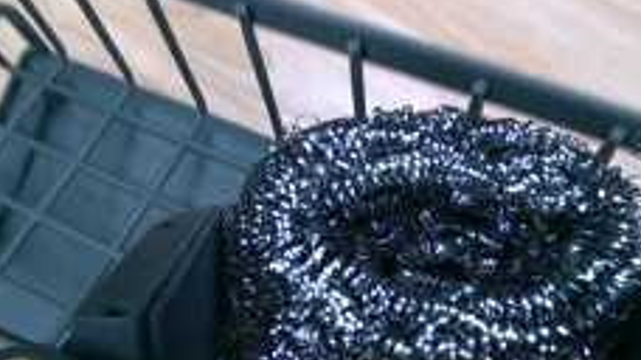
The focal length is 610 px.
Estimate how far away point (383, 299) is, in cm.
7.7
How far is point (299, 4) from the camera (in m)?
0.126
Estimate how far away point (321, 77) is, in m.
0.245
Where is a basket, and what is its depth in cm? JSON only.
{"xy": [68, 122], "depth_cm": 19.8}
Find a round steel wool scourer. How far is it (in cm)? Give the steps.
Location: (439, 237)
Edges: (231, 298), (636, 298)
Size in the image = 636 − 231 = 405 px
Physical size ≈ 5.5 cm
Depth = focal length × physical size ÷ size in the image = 610 × 5.5 ÷ 405 = 8.3 cm
